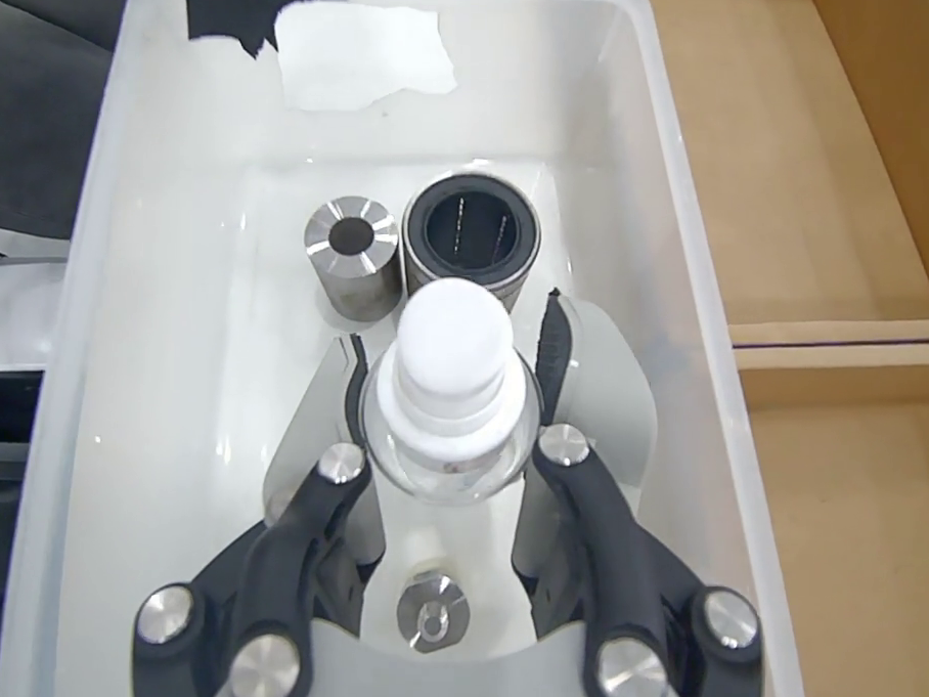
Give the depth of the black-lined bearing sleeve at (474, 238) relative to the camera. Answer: 204 millimetres
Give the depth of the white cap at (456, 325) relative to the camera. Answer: 80 millimetres
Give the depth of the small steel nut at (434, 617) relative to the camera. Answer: 159 millimetres
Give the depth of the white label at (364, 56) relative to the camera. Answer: 211 millimetres
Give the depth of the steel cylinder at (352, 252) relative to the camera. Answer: 198 millimetres
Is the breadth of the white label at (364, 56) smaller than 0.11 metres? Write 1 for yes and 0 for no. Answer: 1
